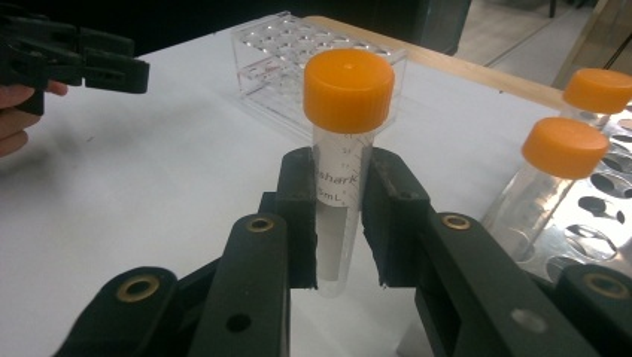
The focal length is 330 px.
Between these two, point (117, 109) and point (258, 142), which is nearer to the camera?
point (258, 142)

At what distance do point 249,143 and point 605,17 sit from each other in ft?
4.72

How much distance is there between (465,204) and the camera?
0.821 feet

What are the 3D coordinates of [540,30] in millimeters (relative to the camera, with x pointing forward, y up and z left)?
(2451, 1130, -1713)

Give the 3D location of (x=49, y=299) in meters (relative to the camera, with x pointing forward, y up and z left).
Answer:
(0.193, -0.073, 0.159)

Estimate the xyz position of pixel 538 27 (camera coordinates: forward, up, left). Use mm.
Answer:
(2504, 1178, -1739)

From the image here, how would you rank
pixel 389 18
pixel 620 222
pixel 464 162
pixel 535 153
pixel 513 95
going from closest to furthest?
pixel 535 153 → pixel 620 222 → pixel 464 162 → pixel 513 95 → pixel 389 18

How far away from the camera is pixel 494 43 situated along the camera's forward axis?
7.366 ft

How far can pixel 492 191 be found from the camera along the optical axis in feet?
0.86

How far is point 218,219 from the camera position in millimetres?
239

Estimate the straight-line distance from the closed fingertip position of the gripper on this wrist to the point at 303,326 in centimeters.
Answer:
10.7

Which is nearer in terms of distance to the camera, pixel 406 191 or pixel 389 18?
pixel 406 191

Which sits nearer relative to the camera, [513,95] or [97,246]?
[97,246]

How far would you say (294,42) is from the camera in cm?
30.4

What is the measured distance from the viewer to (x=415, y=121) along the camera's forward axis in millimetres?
333

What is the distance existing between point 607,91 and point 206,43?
18.85 inches

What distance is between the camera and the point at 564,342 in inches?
1.73

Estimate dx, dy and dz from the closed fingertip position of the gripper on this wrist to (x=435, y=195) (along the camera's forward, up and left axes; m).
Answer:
(0.145, -0.007, -0.087)

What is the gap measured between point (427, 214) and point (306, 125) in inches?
10.18

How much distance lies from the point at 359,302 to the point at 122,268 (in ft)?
0.50

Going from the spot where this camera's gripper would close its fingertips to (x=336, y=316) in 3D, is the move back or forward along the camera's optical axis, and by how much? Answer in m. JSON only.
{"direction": "forward", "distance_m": 0.076}

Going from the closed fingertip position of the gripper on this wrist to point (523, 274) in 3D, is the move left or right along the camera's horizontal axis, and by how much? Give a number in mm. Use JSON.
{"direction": "right", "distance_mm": 28}

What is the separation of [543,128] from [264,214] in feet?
0.30

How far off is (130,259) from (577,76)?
26.1cm

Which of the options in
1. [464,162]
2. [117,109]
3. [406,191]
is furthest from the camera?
[117,109]

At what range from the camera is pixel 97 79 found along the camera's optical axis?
0.22 metres

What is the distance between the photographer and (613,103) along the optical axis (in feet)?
0.40
